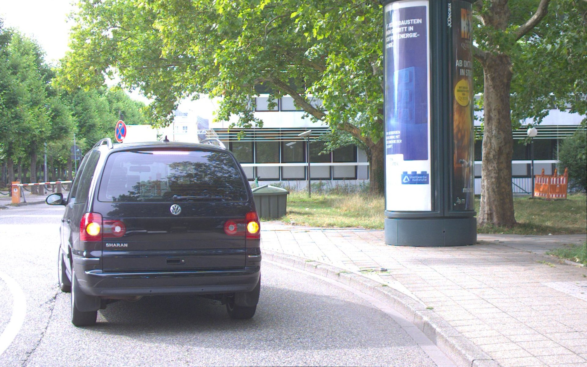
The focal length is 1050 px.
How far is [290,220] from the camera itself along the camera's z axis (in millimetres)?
25244

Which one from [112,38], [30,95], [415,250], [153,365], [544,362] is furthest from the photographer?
[30,95]

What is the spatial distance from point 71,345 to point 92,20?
32017mm

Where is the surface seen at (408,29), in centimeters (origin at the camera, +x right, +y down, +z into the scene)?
(191, -243, 1708)

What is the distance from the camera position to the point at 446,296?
10986 millimetres

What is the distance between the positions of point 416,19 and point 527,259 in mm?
4564

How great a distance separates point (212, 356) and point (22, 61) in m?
50.6

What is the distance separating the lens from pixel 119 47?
38.0m

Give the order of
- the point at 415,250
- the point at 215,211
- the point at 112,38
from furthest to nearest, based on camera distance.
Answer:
the point at 112,38 > the point at 415,250 > the point at 215,211

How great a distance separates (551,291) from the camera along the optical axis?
11248 mm

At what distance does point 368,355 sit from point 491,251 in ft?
25.9

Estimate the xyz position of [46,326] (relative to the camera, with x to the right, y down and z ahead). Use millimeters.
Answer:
(-2367, 1409, 10105)

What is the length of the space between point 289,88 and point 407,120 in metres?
30.5

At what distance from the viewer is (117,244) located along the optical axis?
887 cm

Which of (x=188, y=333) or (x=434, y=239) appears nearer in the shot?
(x=188, y=333)

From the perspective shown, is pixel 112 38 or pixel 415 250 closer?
pixel 415 250

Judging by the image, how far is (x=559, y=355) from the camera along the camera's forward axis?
7.63 metres

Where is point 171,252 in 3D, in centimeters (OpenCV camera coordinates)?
(-103, 62, 899)

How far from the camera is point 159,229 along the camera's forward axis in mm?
8958

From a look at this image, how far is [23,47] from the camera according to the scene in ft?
191

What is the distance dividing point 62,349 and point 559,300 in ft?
16.1

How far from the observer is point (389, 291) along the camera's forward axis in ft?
38.1
